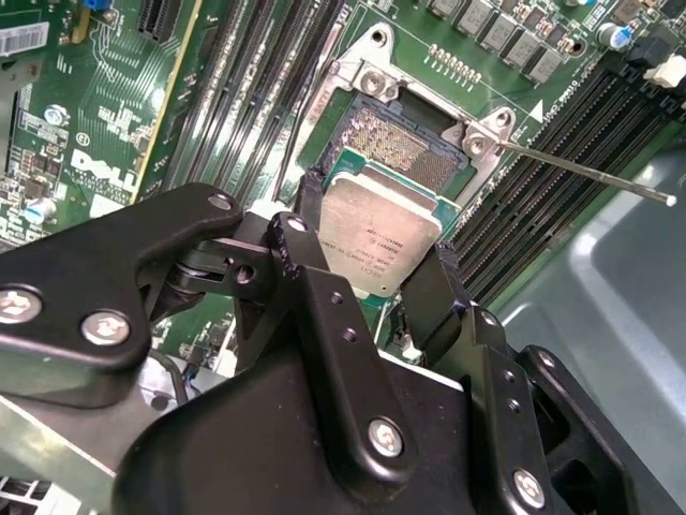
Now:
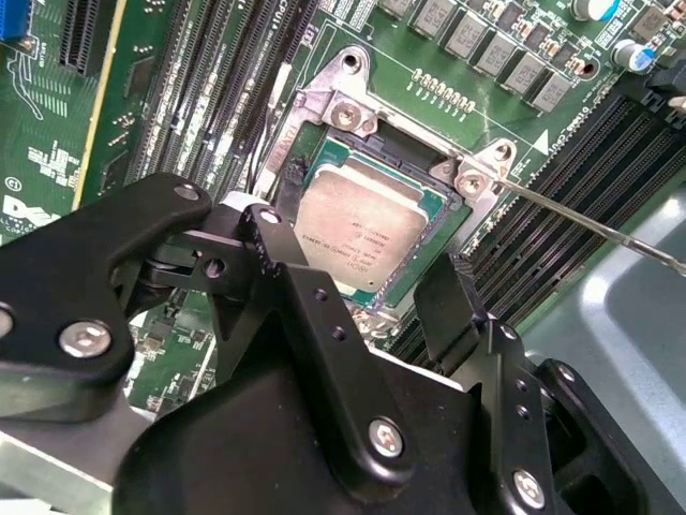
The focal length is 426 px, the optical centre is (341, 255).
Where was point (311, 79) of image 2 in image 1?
[344, 51]
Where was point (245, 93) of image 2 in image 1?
[288, 63]
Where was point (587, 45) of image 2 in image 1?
[576, 27]
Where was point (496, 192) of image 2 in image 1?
[498, 154]
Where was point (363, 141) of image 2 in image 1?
[386, 106]
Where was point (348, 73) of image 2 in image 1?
[376, 46]
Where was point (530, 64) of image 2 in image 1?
[527, 41]
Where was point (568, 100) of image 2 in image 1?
[560, 74]
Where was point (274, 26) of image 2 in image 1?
[316, 5]
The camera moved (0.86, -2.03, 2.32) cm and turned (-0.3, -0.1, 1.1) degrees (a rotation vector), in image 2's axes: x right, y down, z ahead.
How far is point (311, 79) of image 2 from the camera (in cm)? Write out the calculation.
In image 1: (344, 51)
Lens distortion: small
With the camera's turn undone = (344, 51) rotated by (0.3, 0.1, -1.1) degrees = (341, 48)
Parallax in y = 48 - 79 = -31 px
Pixels from centre = 48 - 255 = -207 px
Depth = (focal length * move down - pixels from centre * move ahead) / parallax = (426 * (-2.03) - (-207) * 2.32) / (-31) = (-864.78 - (-480.24)) / (-31) = -384.54 / (-31) = 12.4 cm
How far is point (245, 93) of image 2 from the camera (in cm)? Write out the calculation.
In image 1: (288, 63)
Lens distortion: small
With the camera's turn undone = (288, 63) rotated by (0.3, 0.1, -1.1) degrees = (285, 61)
Parallax in x = 285 - 245 = 40 px
Pixels from centre = 285 - 341 = -56 px
Depth = (focal length * move right - pixels from centre * move ahead) / parallax = (426 * 0.86 - (-56) * 2.32) / 40 = (366.36 - (-129.92)) / 40 = 496.28 / 40 = 12.4 cm
